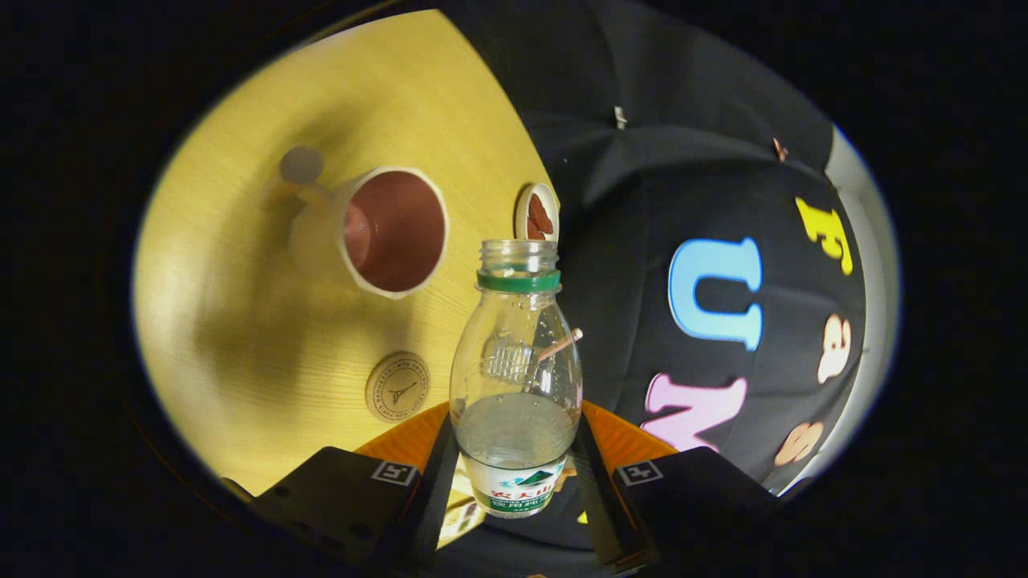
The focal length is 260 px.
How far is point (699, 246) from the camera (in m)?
0.566
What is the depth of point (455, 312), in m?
0.383
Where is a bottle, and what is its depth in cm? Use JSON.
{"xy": [516, 374], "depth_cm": 9.3}
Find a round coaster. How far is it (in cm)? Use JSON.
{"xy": [397, 380], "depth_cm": 27.9}
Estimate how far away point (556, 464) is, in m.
0.098
